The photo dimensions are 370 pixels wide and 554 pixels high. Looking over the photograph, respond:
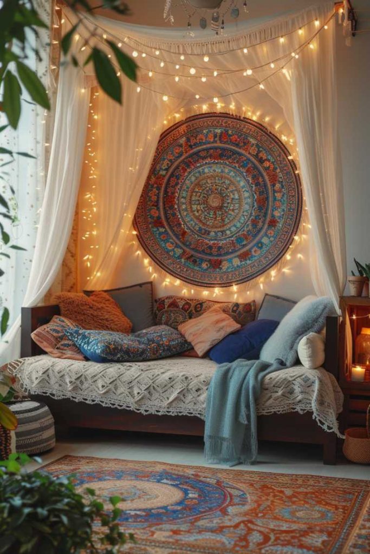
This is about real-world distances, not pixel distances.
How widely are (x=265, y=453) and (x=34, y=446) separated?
1.29m

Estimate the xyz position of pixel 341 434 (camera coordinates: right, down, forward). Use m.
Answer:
(0.90, 0.91, 4.04)

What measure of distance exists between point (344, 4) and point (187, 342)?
89.8 inches

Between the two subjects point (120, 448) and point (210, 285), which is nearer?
point (120, 448)

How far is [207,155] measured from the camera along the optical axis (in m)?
5.14

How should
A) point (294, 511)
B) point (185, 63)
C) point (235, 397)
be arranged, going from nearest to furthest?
point (294, 511), point (235, 397), point (185, 63)

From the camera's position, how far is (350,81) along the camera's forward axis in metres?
4.71

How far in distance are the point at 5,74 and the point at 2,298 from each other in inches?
129

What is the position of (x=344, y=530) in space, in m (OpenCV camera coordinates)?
(0.61, 0.98, 2.70)

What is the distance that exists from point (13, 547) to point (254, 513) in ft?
4.88

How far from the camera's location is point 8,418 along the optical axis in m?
2.49

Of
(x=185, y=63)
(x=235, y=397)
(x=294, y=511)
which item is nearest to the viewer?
(x=294, y=511)

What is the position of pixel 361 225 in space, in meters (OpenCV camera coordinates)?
(1.18, -0.34, 4.68)

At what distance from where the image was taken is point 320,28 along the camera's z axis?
404 cm

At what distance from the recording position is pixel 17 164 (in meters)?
4.61

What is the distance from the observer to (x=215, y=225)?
16.9ft

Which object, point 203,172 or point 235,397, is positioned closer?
point 235,397

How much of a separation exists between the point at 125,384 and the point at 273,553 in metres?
1.71

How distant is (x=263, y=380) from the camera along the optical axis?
378 cm

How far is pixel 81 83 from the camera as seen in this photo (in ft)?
15.3

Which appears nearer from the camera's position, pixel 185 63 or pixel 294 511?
pixel 294 511

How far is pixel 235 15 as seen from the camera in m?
3.73

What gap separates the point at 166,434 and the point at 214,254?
1.39 m
